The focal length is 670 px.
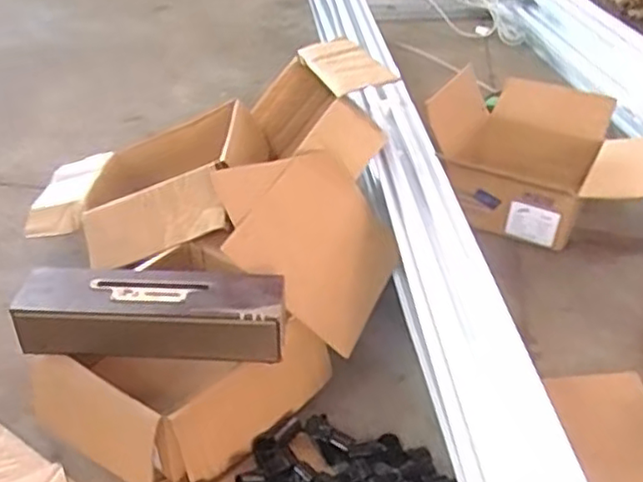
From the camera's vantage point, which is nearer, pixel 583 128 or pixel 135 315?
pixel 135 315

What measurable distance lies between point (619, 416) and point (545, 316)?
27.4 cm

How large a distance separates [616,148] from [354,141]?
622 mm

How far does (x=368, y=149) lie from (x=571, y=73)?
1.496 metres

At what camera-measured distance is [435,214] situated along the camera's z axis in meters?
1.239

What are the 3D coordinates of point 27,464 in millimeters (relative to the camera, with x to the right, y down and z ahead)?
(-435, 332, 970)

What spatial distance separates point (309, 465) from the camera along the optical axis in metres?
0.954

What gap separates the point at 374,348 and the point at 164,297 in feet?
1.235

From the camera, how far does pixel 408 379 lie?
3.693 ft

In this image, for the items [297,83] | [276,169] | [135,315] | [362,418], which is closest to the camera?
[135,315]

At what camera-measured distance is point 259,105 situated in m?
1.577

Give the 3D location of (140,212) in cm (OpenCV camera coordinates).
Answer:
(-34.4, -5.5, 125.4)

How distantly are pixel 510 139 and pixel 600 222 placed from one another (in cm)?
29.3

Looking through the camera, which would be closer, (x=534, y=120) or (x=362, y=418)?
(x=362, y=418)

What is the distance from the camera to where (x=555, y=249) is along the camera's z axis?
1.471m

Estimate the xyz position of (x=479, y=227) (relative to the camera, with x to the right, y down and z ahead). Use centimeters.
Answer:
(34.6, -3.0, 148.8)

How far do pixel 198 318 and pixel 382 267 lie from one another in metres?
0.395

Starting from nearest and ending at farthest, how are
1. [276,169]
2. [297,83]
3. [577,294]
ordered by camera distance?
[276,169], [577,294], [297,83]

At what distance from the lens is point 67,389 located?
1.004 m

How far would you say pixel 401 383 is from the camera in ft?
3.668

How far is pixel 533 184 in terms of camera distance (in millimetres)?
1433

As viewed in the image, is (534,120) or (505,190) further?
(534,120)

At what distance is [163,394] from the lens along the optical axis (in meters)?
1.023
